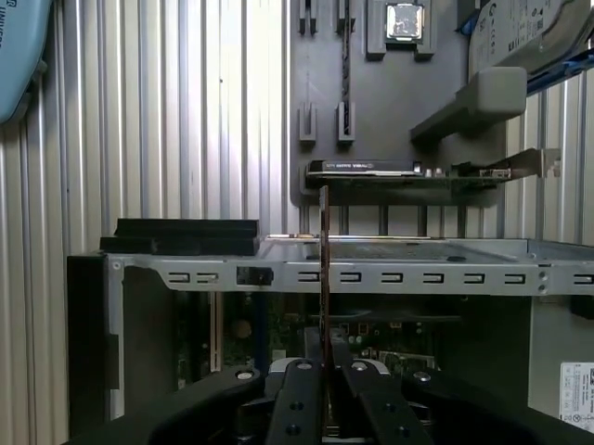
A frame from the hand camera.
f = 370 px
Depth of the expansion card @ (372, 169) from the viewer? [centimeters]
Close to 28.4 centimeters.
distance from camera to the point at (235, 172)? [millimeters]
It's roughly 359 millimeters from the lens.
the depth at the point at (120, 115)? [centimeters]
Close to 35.6 centimeters.
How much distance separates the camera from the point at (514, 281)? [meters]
Close to 0.195 meters.
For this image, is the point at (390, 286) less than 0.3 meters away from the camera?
Yes
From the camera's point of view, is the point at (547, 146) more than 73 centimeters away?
No
